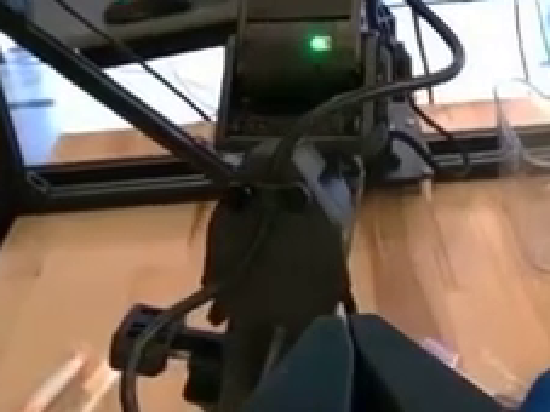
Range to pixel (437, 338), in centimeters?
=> 58.7 cm
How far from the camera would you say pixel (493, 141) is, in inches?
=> 32.0 in
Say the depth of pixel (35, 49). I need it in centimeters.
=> 71.4 cm
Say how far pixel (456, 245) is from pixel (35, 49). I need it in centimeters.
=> 41.7 cm
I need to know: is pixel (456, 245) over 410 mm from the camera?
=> Yes
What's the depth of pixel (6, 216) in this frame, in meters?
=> 0.792 m
